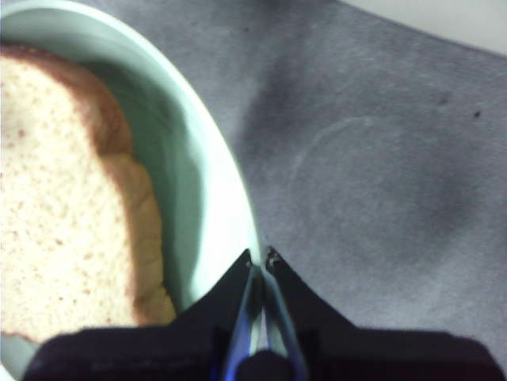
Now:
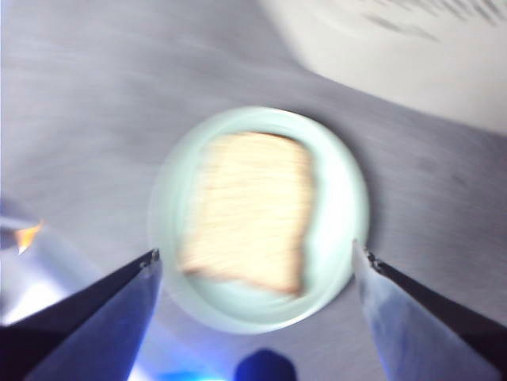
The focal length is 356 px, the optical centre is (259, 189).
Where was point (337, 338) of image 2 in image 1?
on the gripper
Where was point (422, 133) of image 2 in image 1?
[440, 64]
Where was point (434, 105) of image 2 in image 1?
[456, 30]
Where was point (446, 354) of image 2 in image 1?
on the gripper
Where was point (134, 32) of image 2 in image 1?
out of view
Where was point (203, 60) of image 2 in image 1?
out of view
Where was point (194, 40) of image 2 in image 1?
out of view
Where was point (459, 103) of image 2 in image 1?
[484, 26]
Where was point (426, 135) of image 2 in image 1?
[445, 66]
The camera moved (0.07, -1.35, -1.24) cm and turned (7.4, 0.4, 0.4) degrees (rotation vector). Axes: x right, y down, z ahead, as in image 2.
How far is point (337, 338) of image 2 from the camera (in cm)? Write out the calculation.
In image 1: it moves with the camera, so can't triangulate
Depth ~ 5.8 cm
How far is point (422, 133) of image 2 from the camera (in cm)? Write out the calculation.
In image 1: (440, 64)
Lens distortion: small
Corrected for the turn = (440, 64) rotated by (-7.4, -0.4, -0.4) degrees = (430, 113)
Shift in y = 113 - 133 = -20 px
Pixels from centre = 113 - 189 = -76 px
Depth = (focal length * move down - pixels from centre * move ahead) / shift = (356 * (-1.35) - (-76) * (-1.24)) / (-20) = (-480.6 - 94.24) / (-20) = -574.84 / (-20) = 28.7 cm
